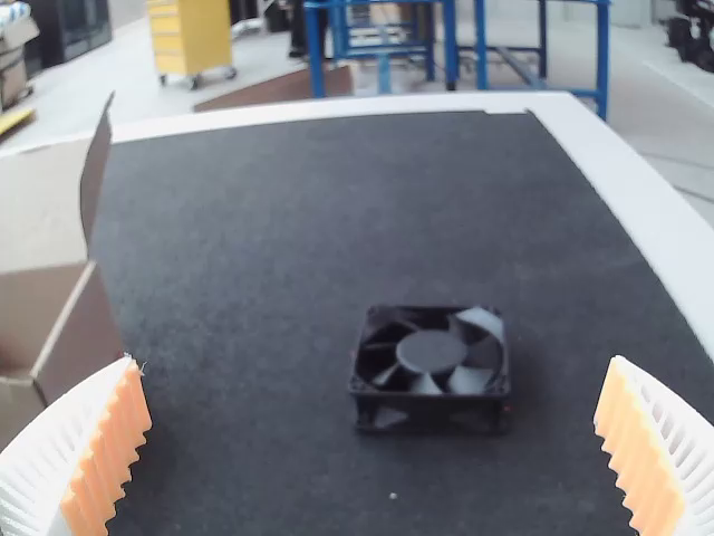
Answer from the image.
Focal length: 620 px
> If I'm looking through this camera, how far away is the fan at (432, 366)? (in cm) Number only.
36.5
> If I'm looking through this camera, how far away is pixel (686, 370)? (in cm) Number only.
37.9
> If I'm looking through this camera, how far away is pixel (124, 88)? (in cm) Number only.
522.3
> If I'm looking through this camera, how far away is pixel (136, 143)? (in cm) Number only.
95.8
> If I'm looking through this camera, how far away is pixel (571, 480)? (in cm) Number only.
31.2
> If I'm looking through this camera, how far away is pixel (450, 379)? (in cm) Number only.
36.0
